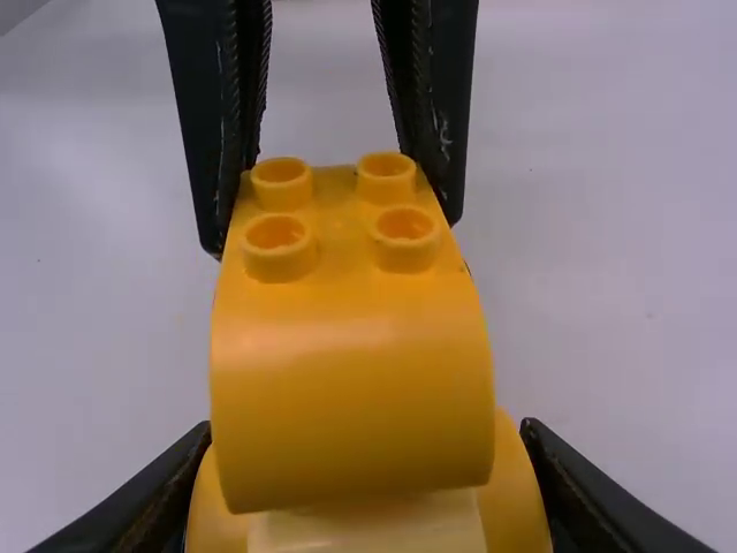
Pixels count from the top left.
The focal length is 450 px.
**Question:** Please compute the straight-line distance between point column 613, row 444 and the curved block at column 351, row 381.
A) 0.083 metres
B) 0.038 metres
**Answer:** A)

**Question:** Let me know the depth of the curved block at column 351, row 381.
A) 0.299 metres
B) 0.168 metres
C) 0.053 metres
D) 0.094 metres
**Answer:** C)

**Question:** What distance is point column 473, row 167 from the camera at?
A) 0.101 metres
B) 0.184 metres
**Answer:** B)

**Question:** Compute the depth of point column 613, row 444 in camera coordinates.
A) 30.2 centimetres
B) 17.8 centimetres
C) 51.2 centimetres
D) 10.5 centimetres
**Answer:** D)

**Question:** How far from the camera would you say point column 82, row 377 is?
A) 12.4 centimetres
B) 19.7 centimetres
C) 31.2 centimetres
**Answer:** A)

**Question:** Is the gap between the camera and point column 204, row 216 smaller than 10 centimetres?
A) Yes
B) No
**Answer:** A)

